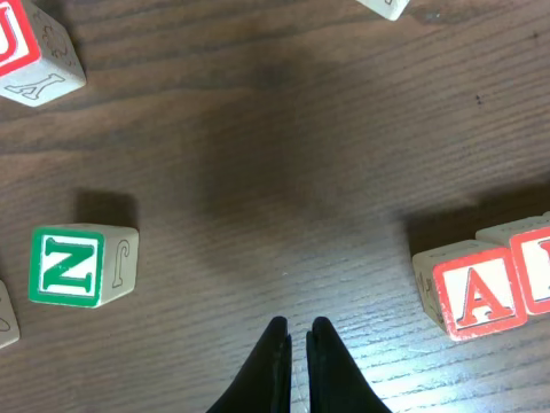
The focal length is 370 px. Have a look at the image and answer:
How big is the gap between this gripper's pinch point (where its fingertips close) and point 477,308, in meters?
0.08

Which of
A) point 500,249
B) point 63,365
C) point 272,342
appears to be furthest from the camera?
point 63,365

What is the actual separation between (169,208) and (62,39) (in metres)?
0.09

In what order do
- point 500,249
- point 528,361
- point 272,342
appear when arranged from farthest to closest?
point 528,361
point 500,249
point 272,342

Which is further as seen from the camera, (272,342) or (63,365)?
(63,365)

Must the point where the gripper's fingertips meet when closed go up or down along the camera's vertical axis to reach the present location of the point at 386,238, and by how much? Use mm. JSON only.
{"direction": "up", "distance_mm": 20}

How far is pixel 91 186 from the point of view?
179 mm

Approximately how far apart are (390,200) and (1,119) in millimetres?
187

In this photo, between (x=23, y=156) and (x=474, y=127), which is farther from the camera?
(x=23, y=156)

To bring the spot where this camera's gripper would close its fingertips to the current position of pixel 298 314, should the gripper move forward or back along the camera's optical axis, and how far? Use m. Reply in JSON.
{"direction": "forward", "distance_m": 0.074}

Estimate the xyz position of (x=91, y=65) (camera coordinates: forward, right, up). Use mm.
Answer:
(179, -86, 66)

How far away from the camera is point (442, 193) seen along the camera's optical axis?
0.16 meters

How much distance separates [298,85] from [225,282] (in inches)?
3.78

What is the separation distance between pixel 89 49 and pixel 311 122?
0.11 metres

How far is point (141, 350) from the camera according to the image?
0.576 feet

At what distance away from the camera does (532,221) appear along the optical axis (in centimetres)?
14.5

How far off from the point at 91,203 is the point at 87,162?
1.9 cm

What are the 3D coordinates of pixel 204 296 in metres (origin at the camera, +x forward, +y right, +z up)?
(0.173, -0.032, -0.041)

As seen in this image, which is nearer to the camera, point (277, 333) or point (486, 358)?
point (277, 333)

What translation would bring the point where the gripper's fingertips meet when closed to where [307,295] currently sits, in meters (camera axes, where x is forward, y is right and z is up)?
(0.073, 0.010, -0.006)

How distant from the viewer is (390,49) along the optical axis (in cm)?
16.6

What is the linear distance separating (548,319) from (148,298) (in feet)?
0.60

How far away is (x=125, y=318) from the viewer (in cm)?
17.7

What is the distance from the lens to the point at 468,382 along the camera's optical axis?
0.16 meters

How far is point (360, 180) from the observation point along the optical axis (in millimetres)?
166

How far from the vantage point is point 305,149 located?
16.9 cm

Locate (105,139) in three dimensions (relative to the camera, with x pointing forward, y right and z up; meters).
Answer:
(0.178, -0.079, 0.031)
